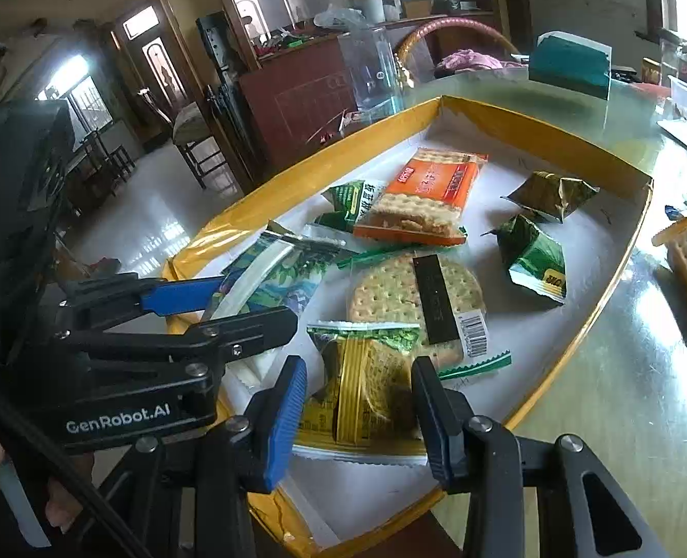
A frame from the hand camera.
Operator: which one is more distant the spot at (560,313) or the smaller yellow-and-green foil snack packet @ (367,382)
Robot: the spot at (560,313)
Operator: in the picture how much farther away the spot at (422,67) is than the spot at (473,254)
(in inches)
Robot: 37.1 inches
Operator: 4 inches — is the spot at (545,411) closer than that to the camera? Answer yes or no.
Robot: no
Operator: At what distance from the camera does the spot at (249,330) appear? (in inches)
Robot: 5.0 inches
Operator: How far apart are the smaller yellow-and-green foil snack packet @ (367,382) and the spot at (195,222) in real space, point to point? (in inches)
Robot: 81.4 inches
Operator: Between the spot at (422,67) and the spot at (249,330), what's the distance? (in inches)
Robot: 56.6 inches
Operator: Is the spot at (195,222) or is the spot at (582,76) the farther one from the camera?
Robot: the spot at (195,222)
